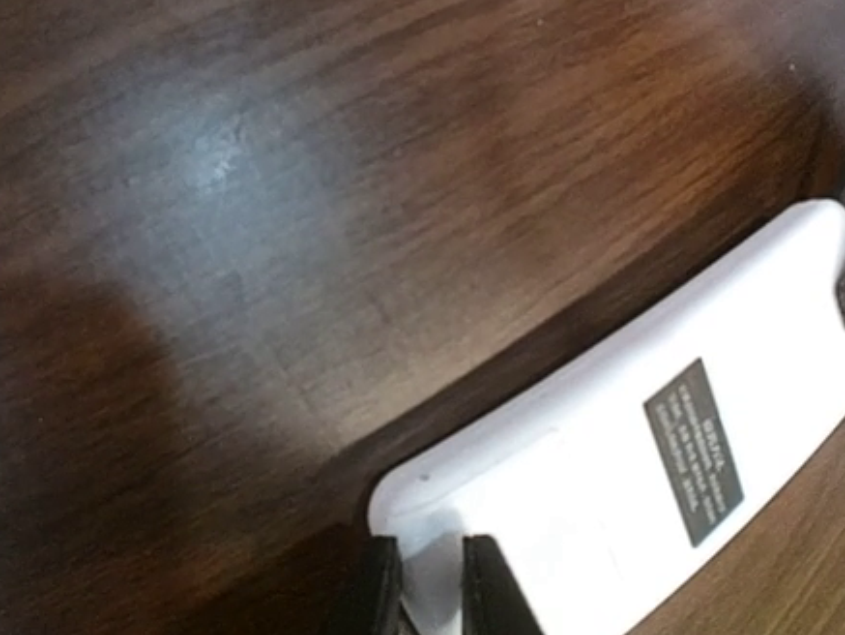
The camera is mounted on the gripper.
> Check whether the end effector's approach axis comes within 0.6 inches of the remote control. Answer yes or no.
no
> Looking down from my wrist, is the dark label off to my left? Answer yes or no.
no
> How far past the fingertips, in the pointing direction, is the dark label (inches)? Round it.
about 1 inch
